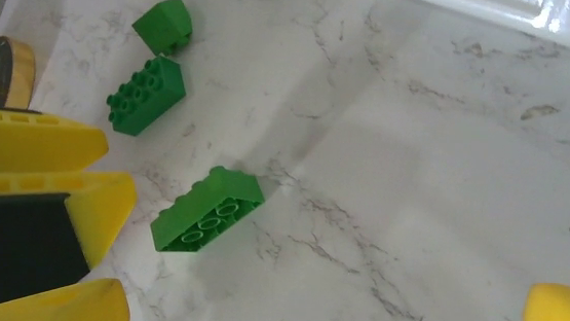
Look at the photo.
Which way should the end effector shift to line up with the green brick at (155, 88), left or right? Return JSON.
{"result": "left"}

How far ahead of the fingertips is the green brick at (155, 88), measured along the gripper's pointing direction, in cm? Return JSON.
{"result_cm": 20.9}

